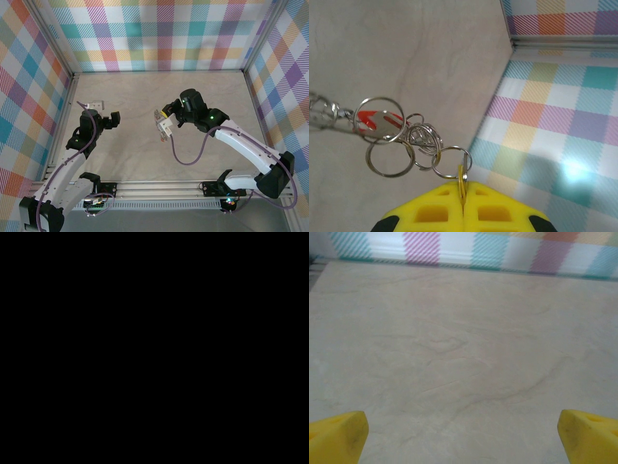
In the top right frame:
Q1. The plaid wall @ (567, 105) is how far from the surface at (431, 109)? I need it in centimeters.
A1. The distance from the surface at (431, 109) to the plaid wall @ (567, 105) is 43.8 centimeters.

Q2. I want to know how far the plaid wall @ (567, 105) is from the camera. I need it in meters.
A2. From where the picture was taken, the plaid wall @ (567, 105) is about 0.644 meters away.

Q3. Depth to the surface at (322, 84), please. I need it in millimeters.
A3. Measured from the camera, the surface at (322, 84) is 266 millimeters away.

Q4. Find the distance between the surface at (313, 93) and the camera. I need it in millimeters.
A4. The surface at (313, 93) appears at a camera distance of 251 millimeters.

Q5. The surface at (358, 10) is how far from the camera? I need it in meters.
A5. Looking through the camera, the surface at (358, 10) is about 0.284 meters away.

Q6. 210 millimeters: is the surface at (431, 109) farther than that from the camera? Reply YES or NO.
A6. YES

